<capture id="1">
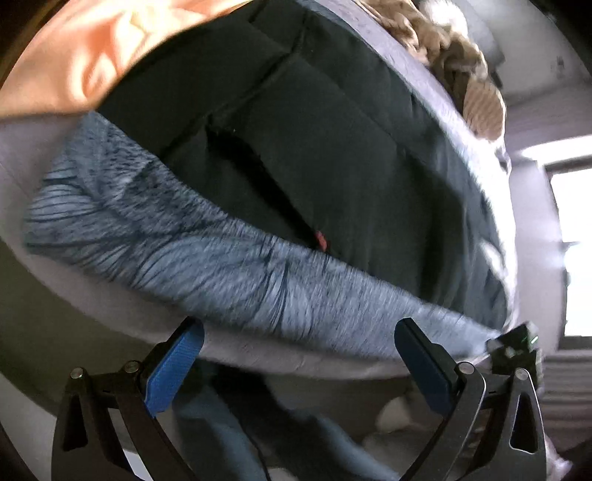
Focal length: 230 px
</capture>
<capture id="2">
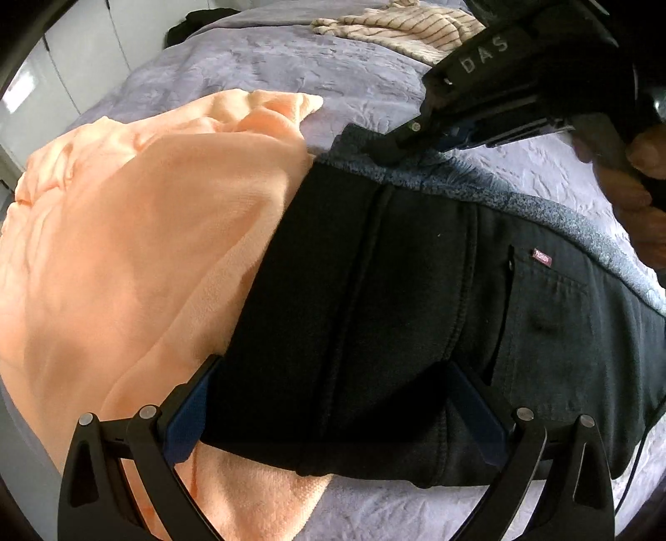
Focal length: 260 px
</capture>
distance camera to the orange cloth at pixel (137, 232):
123 mm
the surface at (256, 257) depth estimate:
110 mm
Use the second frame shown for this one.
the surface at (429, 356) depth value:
100 mm
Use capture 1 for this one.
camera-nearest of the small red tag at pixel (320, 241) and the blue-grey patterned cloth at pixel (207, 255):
the blue-grey patterned cloth
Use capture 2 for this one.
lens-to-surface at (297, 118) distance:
167 mm
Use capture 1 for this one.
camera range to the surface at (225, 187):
106 mm
